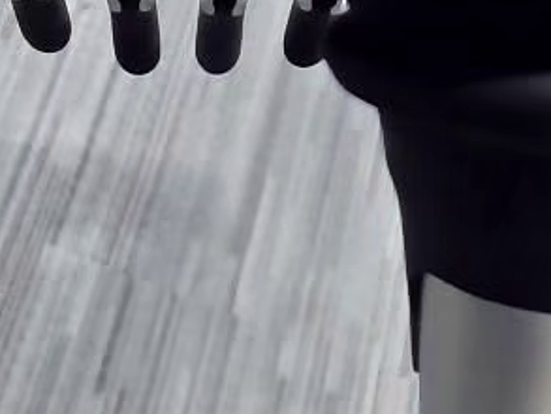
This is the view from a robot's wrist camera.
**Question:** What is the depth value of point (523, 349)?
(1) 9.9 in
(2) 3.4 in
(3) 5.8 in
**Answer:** (2) 3.4 in

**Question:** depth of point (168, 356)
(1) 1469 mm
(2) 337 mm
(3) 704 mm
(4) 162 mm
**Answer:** (3) 704 mm

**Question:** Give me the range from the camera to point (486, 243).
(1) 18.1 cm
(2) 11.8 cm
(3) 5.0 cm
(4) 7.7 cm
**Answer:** (4) 7.7 cm

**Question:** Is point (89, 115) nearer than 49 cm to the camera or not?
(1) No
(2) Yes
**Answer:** (1) No

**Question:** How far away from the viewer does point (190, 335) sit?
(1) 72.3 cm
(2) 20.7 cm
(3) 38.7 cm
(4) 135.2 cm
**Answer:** (1) 72.3 cm

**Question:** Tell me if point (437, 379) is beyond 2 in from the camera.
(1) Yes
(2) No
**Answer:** (1) Yes

